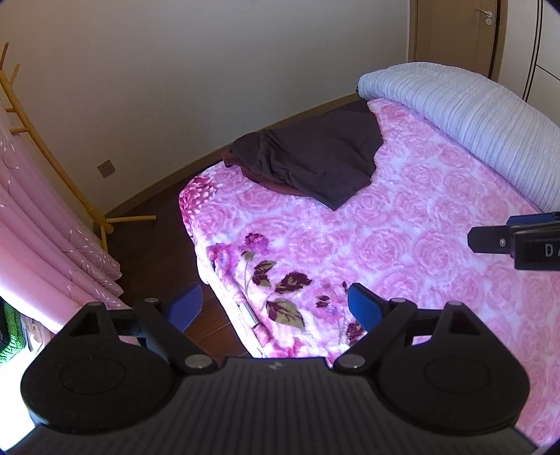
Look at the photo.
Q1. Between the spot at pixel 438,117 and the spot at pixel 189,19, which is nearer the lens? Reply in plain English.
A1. The spot at pixel 438,117 is closer to the camera.

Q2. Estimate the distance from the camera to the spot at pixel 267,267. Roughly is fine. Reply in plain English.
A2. That's 499 mm.

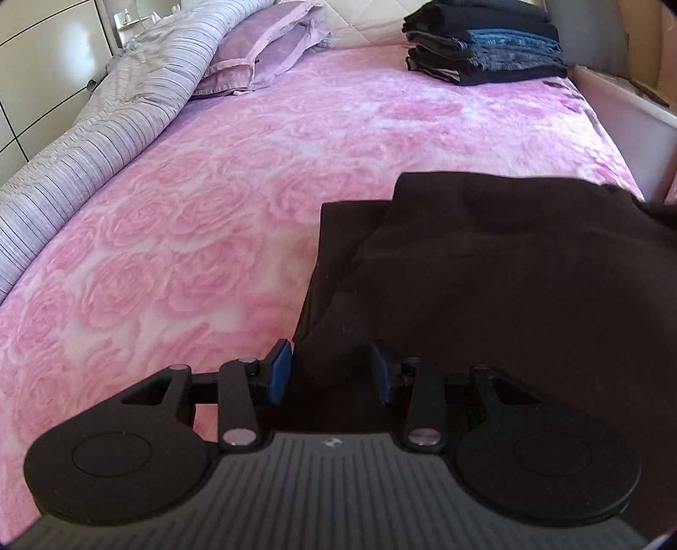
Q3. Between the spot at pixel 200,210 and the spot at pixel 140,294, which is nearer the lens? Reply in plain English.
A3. The spot at pixel 140,294 is closer to the camera.

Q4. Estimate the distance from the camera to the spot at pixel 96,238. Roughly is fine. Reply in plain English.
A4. That's 349 mm.

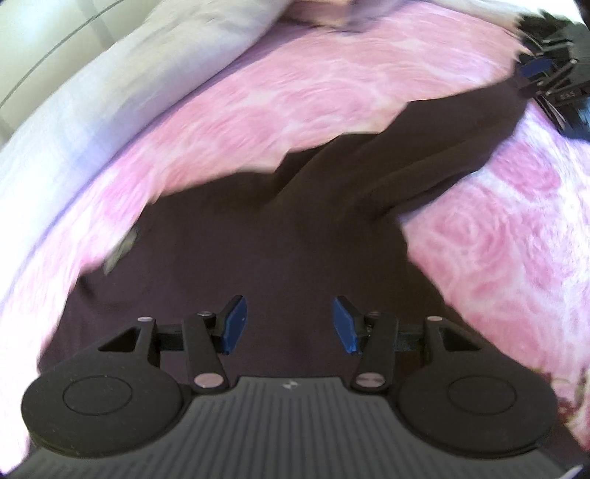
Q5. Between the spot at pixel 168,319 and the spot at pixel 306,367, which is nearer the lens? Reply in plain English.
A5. The spot at pixel 306,367 is closer to the camera.

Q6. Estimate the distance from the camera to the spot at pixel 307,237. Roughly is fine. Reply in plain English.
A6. That's 246 mm.

